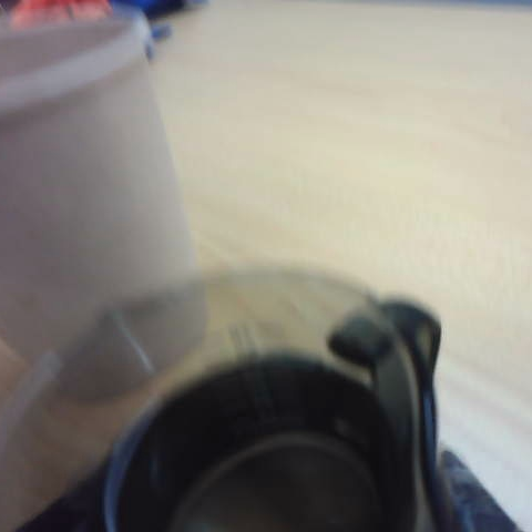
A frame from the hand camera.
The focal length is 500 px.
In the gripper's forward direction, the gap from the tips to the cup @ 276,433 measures 3.4cm.
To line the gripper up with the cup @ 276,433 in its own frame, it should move 0.7cm to the left and 3.3cm down.
